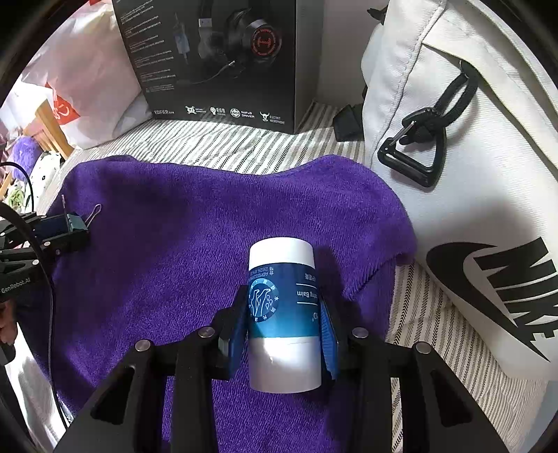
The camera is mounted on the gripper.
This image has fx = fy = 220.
- the blue-and-white balm tube at (283,314)_width: 32 millimeters
- camera range to the blue-and-white balm tube at (283,314): 88 millimeters
